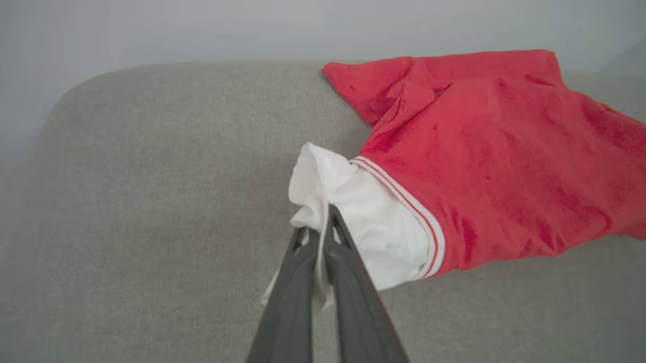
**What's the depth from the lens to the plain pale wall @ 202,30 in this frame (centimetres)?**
36.4 cm or so.

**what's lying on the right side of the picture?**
it's a crumpled red piece of fabric that looks like a garment.

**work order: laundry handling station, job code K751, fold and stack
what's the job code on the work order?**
the job code is K751.

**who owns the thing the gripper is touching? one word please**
unknown

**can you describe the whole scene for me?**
a dark gripper reaches in from the bottom and pinches the white end of a crumpled red and white garment. the garment is lying on a grey surface with rounded corners, and there's a plain pale area behind it.

